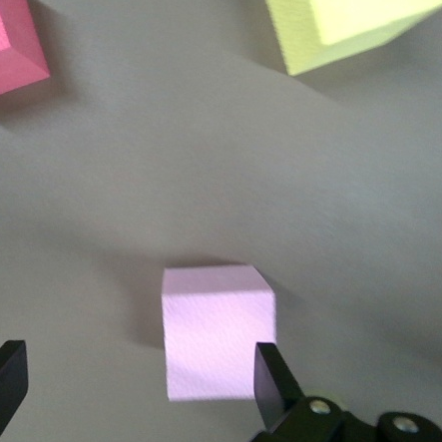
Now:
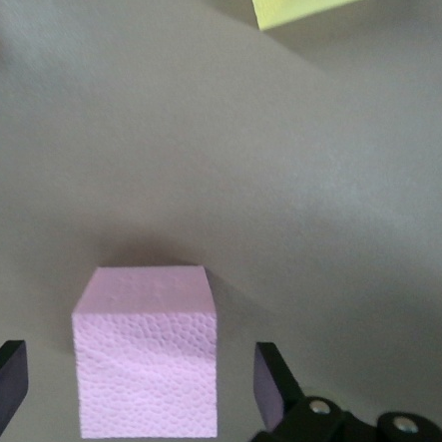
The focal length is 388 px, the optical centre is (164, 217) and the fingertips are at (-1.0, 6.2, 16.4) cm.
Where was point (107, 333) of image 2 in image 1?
[188, 310]
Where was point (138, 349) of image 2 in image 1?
[213, 323]
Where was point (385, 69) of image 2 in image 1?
[391, 101]
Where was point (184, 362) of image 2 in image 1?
[250, 334]
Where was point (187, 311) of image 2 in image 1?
[250, 291]
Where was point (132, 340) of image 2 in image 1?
[208, 315]
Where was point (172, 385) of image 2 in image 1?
[241, 353]
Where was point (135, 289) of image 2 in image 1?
[202, 280]
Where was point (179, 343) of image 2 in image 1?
[245, 318]
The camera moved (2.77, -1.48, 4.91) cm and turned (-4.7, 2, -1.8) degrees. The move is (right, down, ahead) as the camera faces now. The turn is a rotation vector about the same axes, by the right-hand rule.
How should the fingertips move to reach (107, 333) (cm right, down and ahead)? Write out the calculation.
Same point in image 1: (188, 310)
Lens distortion: small
Corrected for the turn = (188, 310) rotated by (4.7, -2, 1.8) degrees = (172, 277)
Disparity in x = 172 - 107 = 65 px
Pixels from centre = 172 - 164 = 8 px
Depth = (focal length × move right - pixels from centre × move ahead) / disparity = (388 × 2.77 - 8 × 4.91) / 65 = (1074.76 - 39.28) / 65 = 1035.48 / 65 = 15.9 cm
Right of the camera = (x - centre x) × depth / focal length = (107 - 164) × 15.9 / 388 = -2.3 cm
Down from the camera = (y - centre y) × depth / focal length = (333 - 217) × 15.9 / 388 = 4.8 cm
Offset = (right, down, depth) - fingertips = (-2.3, 4.8, 15.9) - (-1.0, 6.2, 16.4) = (-1.3, -1.4, -0.5) cm
Would the fingertips close on that exact spot? maybe
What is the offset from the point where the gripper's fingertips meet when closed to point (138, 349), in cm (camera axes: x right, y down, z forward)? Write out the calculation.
Same point in image 1: (213, 323)
Lens distortion: small
Corrected for the turn = (213, 323) rotated by (4.7, -2, 1.8) degrees = (196, 290)
Disparity in y = 290 - 349 = -59 px
Pixels from centre = 290 - 217 = 73 px
Depth = (focal length × move down - pixels from centre × move ahead) / disparity = (388 × (-1.48) - 73 × 4.91) / (-59) = (-574.24 - 358.43) / (-59) = -932.67 / (-59) = 15.8 cm
Right of the camera = (x - centre x) × depth / focal length = (138 - 164) × 15.8 / 388 = -1.1 cm
Down from the camera = (y - centre y) × depth / focal length = (349 - 217) × 15.8 / 388 = 5.4 cm
Offset = (right, down, depth) - fingertips = (-1.1, 5.4, 15.8) - (-1.0, 6.2, 16.4) = (-0.1, -0.8, -0.6) cm
Would the fingertips close on that exact spot? yes
